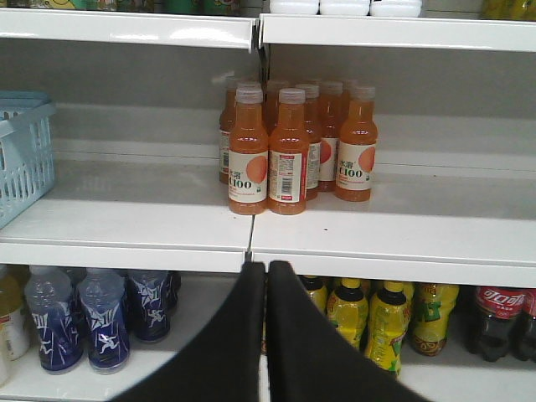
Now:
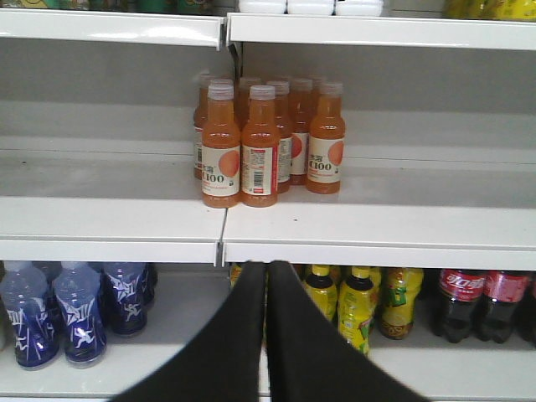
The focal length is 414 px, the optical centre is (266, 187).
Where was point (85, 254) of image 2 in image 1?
[110, 260]
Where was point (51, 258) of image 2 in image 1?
[76, 263]
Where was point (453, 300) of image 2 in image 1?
[490, 317]
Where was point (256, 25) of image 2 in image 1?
[289, 26]
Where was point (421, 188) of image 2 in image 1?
[458, 197]
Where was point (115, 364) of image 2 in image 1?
[138, 371]
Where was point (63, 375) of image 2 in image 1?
[86, 381]
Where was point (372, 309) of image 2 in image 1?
[405, 325]
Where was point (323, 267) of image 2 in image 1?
[354, 280]
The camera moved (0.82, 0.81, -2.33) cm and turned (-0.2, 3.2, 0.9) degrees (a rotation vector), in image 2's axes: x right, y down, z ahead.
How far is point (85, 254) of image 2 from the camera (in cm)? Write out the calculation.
Match in image 1: (110, 260)
Lens distortion: small
Without the rotation = (110, 260) rotated by (0.2, -3.2, -0.9) degrees = (84, 263)
Disparity in y = 263 − 254 = 9 px, too small to triangulate
Depth by eye ≈ 58.2 cm
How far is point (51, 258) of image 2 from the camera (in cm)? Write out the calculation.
Match in image 1: (76, 263)
Lens distortion: small
Without the rotation = (76, 263) rotated by (0.2, -3.2, -0.9) degrees = (49, 267)
Disparity in y = 267 − 258 = 9 px, too small to triangulate
Depth by eye ≈ 58.1 cm
